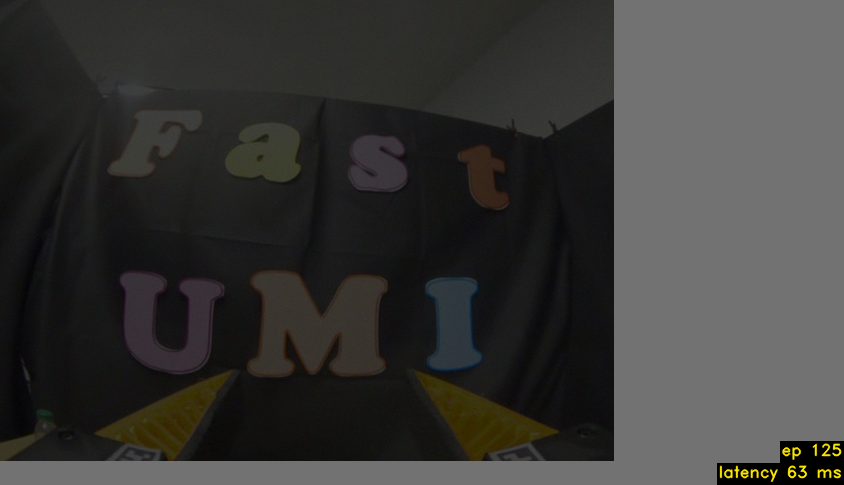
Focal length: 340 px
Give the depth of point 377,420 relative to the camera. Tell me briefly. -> 0.71 metres from the camera.
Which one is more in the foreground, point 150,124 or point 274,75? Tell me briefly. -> Point 150,124 is closest.
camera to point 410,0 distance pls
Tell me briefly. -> Maybe 1.47 metres.
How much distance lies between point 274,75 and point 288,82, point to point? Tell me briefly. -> The distance is about 0.13 metres.
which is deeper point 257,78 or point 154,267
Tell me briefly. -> Point 257,78, by depth.
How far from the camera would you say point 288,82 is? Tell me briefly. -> Close to 2.30 metres.
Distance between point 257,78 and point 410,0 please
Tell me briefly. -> Looks like 1.27 metres.
